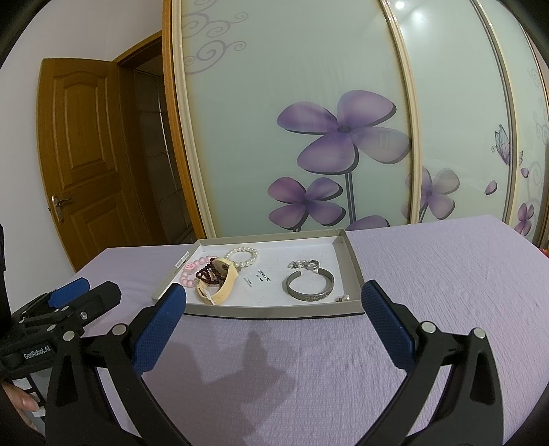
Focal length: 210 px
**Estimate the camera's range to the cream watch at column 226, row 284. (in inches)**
It's about 11.3 inches away.

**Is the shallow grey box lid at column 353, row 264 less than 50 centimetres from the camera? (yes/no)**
yes

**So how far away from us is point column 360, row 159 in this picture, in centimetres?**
It's 66.9 centimetres away.

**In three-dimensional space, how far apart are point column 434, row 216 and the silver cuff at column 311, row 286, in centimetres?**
The distance is about 81.2 centimetres.

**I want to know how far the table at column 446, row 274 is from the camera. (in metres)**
I'd say 0.236 metres.

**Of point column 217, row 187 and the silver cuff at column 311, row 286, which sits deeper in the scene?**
Point column 217, row 187 is more distant.

